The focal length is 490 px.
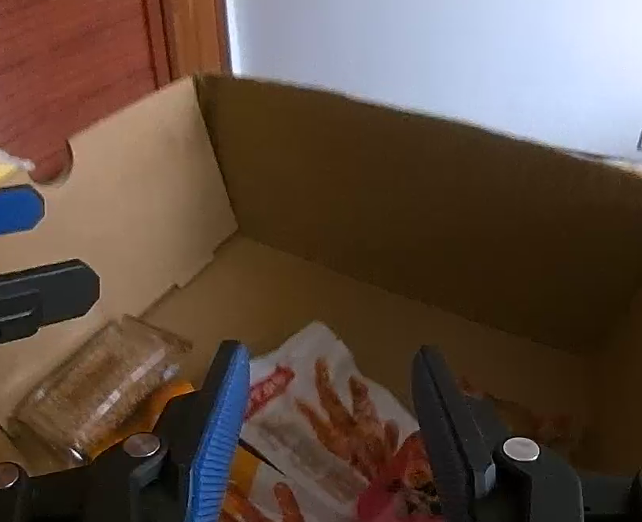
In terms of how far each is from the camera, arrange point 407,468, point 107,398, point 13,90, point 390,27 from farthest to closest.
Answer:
point 390,27
point 13,90
point 107,398
point 407,468

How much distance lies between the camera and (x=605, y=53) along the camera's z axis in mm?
1380

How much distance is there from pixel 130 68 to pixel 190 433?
1.054 metres

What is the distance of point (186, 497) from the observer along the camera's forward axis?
71 mm

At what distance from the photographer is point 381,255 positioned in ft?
0.977

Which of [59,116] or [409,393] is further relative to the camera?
[59,116]

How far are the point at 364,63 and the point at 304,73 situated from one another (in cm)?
29.1

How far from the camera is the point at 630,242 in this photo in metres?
0.201

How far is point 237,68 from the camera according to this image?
7.023 feet

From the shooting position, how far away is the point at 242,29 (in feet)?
6.559

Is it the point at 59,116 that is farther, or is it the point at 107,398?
the point at 59,116

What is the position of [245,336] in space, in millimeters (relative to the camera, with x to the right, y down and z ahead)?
(-45, 46, 288)

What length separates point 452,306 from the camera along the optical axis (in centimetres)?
29.0

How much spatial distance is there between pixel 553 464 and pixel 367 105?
210 millimetres

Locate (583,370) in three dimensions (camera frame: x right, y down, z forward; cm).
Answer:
(15.1, 6.6, 24.7)

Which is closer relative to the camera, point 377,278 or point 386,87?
point 377,278

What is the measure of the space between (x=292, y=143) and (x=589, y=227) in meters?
0.176

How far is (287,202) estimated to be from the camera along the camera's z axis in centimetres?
31.8

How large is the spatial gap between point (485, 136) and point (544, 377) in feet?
0.454

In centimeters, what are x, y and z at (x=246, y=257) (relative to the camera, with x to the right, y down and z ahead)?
(-5.3, -0.3, 34.4)

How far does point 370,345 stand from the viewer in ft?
0.916

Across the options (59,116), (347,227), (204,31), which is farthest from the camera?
(204,31)
